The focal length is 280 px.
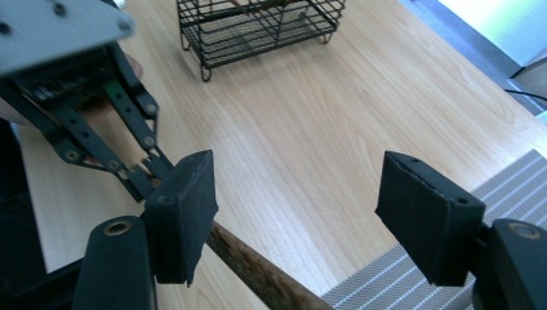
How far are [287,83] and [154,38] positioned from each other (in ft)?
0.631

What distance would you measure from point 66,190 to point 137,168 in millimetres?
140

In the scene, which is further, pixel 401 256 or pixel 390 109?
pixel 390 109

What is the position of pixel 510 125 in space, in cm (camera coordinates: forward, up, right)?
(38.3, 4.1, 32.9)

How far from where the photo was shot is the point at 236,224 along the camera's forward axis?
26.9 cm

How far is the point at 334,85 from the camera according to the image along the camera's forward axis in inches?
14.89

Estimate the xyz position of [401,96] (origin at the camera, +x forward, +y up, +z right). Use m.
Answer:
(0.385, 0.082, 0.179)

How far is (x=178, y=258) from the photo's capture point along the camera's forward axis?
0.232ft

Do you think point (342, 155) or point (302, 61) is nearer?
point (342, 155)

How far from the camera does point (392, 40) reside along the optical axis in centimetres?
44.8

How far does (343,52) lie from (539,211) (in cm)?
31.0

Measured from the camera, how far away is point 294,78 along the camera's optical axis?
37.6 centimetres

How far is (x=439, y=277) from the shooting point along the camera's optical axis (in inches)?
2.93

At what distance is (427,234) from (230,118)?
277 millimetres

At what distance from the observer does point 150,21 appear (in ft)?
1.301

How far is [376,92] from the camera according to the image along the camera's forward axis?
38.3cm

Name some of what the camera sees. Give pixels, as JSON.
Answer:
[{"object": "stick", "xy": [258, 271]}]

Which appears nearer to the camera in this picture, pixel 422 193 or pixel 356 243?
pixel 422 193
